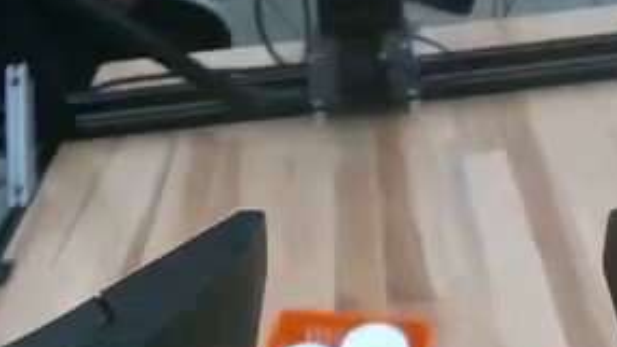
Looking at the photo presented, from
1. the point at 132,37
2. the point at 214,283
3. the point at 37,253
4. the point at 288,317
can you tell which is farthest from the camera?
the point at 132,37

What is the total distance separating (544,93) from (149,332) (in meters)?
0.765

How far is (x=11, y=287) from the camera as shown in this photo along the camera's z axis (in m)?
0.665

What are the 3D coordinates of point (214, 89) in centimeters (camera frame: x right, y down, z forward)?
(-10.4, -9.6, 80.0)

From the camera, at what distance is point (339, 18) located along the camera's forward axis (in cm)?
73.0

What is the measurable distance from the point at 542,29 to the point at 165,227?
1.736 feet

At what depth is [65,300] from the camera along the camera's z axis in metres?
0.641

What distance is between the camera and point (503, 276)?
0.578 metres

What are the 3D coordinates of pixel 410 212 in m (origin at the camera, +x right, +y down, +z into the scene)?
(0.097, 0.036, 0.657)

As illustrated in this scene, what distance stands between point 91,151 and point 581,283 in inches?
21.43

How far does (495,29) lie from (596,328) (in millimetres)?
473

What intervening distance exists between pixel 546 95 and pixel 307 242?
33.0 centimetres

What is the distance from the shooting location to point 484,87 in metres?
0.786

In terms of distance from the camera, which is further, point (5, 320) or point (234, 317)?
point (5, 320)

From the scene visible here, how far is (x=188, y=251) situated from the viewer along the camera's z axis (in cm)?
9.1

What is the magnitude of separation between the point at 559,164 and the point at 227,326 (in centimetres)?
64.0

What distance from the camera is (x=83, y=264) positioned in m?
0.675

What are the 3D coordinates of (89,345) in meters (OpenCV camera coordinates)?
(-0.020, 0.016, 0.067)

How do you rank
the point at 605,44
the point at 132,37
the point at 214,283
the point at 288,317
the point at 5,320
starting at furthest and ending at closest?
the point at 605,44 → the point at 132,37 → the point at 5,320 → the point at 288,317 → the point at 214,283

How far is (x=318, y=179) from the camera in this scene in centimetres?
71.5

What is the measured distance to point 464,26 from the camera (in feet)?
2.954

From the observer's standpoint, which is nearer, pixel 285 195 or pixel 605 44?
pixel 285 195

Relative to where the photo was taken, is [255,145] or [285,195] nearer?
[285,195]
